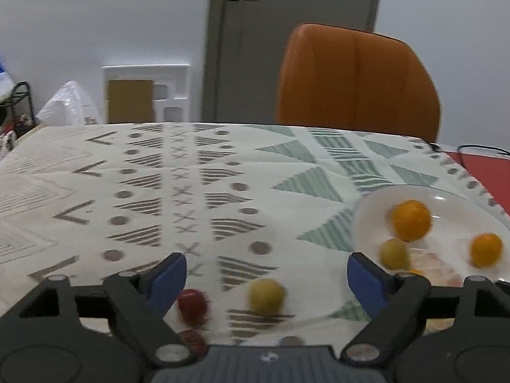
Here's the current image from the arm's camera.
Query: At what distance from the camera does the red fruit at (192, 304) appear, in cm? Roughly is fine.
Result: ~20cm
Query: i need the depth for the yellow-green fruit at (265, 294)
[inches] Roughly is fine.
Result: ~9in
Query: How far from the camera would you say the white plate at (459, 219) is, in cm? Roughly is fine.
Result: ~31cm
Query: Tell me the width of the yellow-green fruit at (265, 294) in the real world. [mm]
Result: ~26mm
